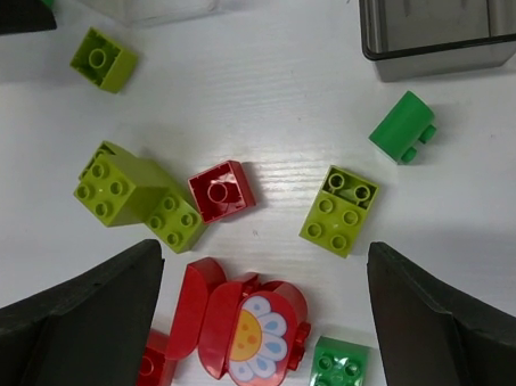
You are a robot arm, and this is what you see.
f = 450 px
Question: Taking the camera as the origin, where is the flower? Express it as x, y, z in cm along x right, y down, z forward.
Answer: (-1.2, 9.2, 26.5)

